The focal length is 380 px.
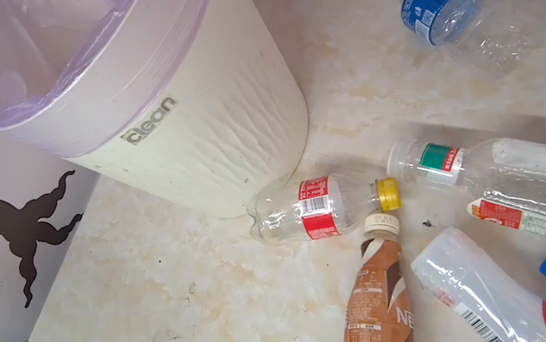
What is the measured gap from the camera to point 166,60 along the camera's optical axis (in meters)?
0.273

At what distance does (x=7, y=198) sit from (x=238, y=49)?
0.522m

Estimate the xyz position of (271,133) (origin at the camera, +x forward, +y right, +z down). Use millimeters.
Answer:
(421, -5, -37)

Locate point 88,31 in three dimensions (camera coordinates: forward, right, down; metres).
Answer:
(0.449, -0.228, -0.159)

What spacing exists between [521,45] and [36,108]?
0.459 meters

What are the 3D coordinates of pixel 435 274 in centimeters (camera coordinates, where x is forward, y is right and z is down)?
(33.7, 13.2, 8.1)

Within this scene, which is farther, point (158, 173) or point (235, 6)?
point (158, 173)

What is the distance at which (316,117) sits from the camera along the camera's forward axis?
1.675 ft

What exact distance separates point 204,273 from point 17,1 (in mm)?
367

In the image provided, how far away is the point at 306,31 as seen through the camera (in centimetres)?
56.9

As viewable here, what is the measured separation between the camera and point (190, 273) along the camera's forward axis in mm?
510

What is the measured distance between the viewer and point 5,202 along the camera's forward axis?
0.603 meters

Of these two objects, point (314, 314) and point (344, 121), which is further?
point (344, 121)

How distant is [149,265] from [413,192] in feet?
1.207

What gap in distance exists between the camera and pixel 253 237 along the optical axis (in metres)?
0.482

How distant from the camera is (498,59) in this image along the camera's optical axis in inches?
17.27

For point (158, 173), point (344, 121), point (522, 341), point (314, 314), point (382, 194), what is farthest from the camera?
point (344, 121)

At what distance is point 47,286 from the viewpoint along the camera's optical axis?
2.264 feet

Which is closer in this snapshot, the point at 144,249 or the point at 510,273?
the point at 510,273

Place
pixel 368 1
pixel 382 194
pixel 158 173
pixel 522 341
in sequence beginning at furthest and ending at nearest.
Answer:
pixel 368 1, pixel 382 194, pixel 158 173, pixel 522 341

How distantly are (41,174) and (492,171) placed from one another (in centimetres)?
67.1

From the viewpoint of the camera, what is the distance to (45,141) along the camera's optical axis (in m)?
0.277

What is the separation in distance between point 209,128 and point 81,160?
0.377ft
